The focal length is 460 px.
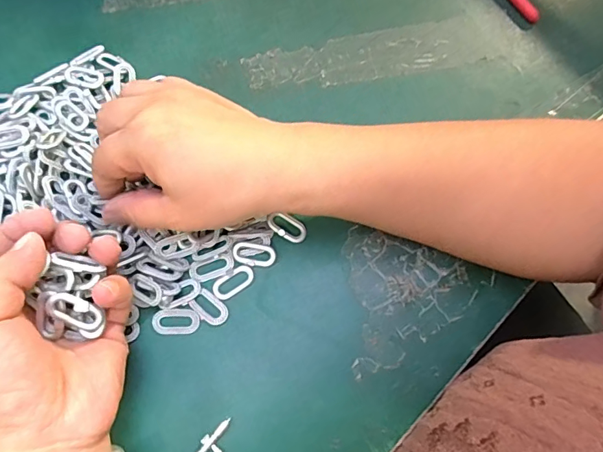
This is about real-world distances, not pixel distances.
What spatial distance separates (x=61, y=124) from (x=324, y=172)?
19.0 cm

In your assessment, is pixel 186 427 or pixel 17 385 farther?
pixel 186 427

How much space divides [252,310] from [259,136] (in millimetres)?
106

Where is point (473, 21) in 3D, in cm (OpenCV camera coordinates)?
(13.2, -15.7, 35.7)

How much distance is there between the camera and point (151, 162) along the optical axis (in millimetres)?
219

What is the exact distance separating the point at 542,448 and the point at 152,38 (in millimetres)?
338

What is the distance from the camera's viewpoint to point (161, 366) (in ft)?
0.85

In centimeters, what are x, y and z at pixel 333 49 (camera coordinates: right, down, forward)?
(2.4, -13.1, 34.1)

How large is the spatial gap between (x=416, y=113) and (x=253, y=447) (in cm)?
24.1

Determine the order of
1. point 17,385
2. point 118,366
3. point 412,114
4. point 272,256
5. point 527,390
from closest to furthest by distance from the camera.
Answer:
point 17,385, point 527,390, point 118,366, point 272,256, point 412,114

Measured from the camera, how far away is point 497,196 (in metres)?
0.23

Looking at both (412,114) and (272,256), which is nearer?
(272,256)

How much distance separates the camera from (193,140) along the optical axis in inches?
8.58

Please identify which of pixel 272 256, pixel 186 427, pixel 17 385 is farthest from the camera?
pixel 272 256

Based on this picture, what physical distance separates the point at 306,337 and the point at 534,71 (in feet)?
0.84

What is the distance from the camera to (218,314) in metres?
0.27

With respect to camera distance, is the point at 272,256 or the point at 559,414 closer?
the point at 559,414

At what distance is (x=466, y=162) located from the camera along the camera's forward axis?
23.4 centimetres

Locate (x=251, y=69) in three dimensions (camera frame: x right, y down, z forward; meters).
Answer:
(-0.036, -0.113, 0.331)

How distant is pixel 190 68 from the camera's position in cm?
32.7

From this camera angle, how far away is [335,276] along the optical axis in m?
0.29

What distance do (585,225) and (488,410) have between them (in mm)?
104

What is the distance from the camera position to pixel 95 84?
308 mm
